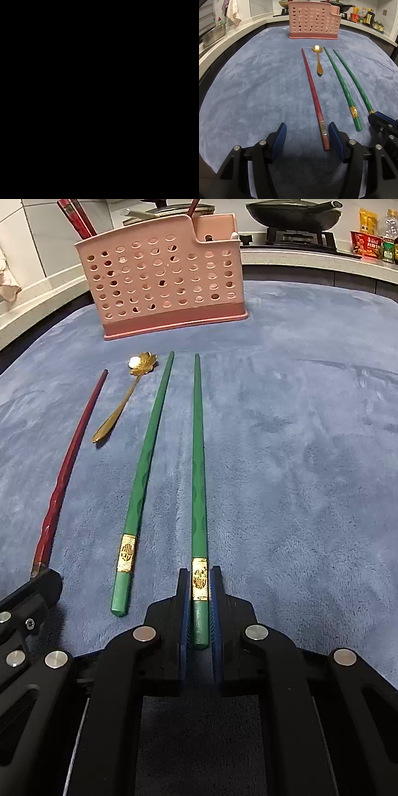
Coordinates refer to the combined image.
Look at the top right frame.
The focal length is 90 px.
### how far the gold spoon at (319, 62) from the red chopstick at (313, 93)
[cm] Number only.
9.0

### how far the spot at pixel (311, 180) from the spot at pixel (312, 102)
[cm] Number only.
11.1

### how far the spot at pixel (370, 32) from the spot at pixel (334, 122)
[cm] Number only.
91.7

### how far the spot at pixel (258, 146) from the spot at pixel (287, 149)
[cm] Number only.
4.7

